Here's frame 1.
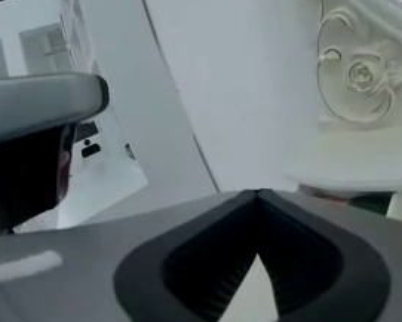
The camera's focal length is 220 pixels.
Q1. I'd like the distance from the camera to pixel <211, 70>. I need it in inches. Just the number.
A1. 25.0

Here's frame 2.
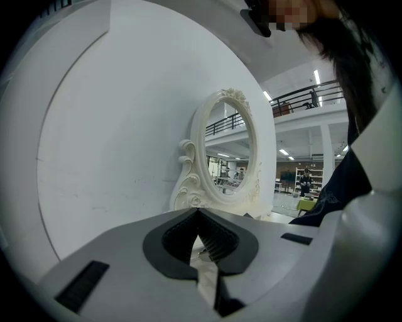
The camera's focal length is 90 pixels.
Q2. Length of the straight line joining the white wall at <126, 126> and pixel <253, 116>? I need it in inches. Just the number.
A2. 34.8

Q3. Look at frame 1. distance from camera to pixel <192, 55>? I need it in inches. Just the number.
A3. 26.8

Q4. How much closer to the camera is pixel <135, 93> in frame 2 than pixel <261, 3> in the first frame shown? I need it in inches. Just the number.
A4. 2.9

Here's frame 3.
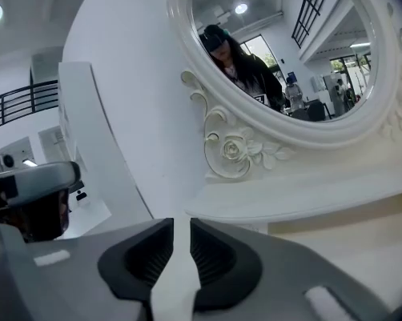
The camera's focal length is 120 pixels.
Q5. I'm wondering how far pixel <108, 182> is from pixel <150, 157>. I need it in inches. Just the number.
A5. 14.5

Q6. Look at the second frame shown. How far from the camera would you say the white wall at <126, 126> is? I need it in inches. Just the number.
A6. 11.5

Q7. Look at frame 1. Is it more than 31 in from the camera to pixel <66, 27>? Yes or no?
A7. Yes.

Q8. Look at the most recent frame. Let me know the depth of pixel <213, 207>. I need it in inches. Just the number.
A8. 10.6

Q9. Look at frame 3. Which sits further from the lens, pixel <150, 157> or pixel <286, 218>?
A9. pixel <150, 157>

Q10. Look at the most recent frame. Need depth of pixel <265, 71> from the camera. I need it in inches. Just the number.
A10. 8.7

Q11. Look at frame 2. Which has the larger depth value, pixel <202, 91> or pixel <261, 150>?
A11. pixel <261, 150>

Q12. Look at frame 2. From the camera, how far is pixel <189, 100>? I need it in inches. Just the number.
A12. 16.5

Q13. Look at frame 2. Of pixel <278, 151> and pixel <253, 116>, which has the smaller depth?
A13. pixel <253, 116>

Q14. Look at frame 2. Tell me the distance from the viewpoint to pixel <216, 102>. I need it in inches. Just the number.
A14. 17.0

